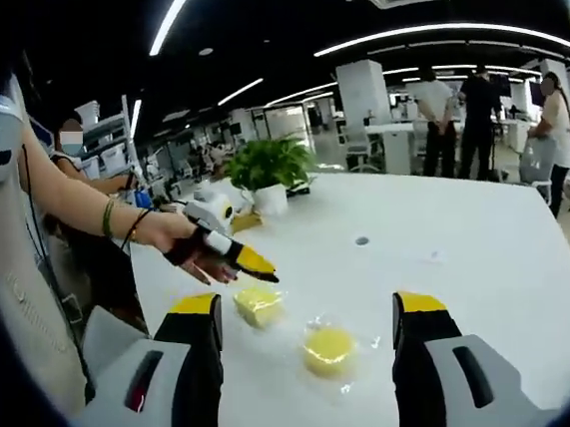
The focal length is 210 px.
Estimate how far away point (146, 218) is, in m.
0.268
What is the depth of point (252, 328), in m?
0.374
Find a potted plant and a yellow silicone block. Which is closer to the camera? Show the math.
Potted plant: at (269, 167), depth ≈ 79.3 cm
Yellow silicone block: at (328, 347), depth ≈ 27.4 cm
Comparison: 27.4 < 79.3
Answer: yellow silicone block
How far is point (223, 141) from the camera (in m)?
5.670
